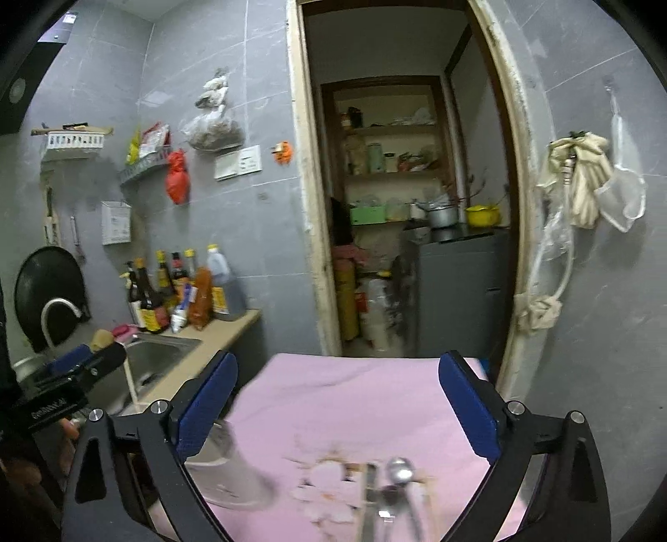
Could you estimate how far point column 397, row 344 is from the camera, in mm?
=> 1858 mm
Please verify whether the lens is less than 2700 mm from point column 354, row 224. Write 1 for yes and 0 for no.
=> 1
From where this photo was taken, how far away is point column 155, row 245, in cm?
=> 86.5 cm
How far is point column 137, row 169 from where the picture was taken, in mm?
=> 657 mm
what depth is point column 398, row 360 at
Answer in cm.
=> 52.3 cm
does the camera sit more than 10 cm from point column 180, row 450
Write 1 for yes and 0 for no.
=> 0
